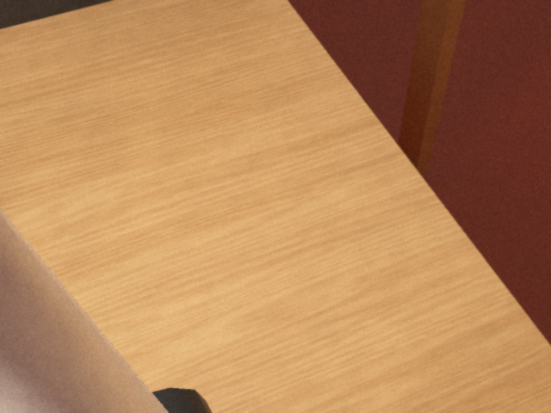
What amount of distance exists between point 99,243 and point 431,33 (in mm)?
933

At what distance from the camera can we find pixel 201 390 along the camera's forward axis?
57.4cm

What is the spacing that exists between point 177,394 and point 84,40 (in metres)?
0.566

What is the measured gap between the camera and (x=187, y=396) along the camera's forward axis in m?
0.431

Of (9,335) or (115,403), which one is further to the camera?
(115,403)

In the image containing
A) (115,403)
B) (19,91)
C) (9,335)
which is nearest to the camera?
(9,335)

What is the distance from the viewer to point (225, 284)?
2.091ft

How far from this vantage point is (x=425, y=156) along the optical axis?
161.6 cm

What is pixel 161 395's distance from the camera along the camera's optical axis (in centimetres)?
41.8

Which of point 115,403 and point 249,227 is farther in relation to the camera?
point 249,227

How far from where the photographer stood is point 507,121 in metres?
1.795

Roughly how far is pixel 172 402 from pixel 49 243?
0.305 m

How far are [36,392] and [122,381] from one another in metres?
0.063

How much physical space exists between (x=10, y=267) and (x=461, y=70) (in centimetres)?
186.9

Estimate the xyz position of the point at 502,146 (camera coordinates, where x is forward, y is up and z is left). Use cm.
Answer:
(174.1, 14.6, -55.3)

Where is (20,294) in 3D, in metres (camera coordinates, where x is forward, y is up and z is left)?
(0.186, -0.023, 0.067)

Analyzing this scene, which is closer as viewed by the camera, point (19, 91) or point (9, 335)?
point (9, 335)

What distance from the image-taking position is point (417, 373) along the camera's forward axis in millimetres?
580

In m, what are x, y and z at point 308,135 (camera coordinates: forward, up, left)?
(0.754, 0.075, -0.035)

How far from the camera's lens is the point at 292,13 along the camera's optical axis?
89.0 cm

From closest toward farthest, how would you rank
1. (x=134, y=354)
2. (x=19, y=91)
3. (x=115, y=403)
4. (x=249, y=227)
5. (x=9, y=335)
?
(x=9, y=335)
(x=115, y=403)
(x=134, y=354)
(x=249, y=227)
(x=19, y=91)

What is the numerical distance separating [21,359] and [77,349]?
0.031m

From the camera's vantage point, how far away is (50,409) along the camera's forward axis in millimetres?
206
